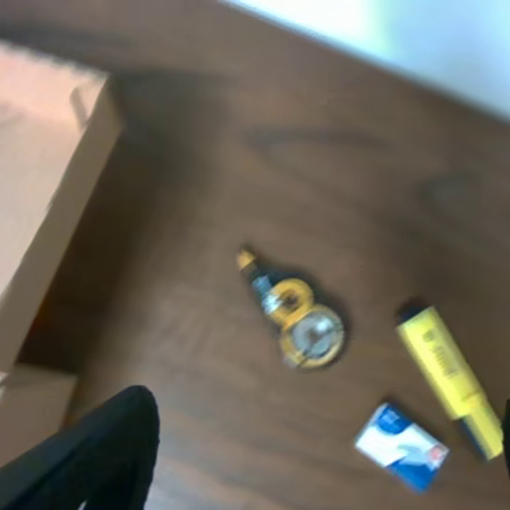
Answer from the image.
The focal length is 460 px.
Operator: Give me the longest visible dimension of the box at 394,441. [centimeters]
Robot: 5.4cm end to end.
Operator: width of the box at 394,441 (centimeters)?
Robot: My estimate is 3.3cm.
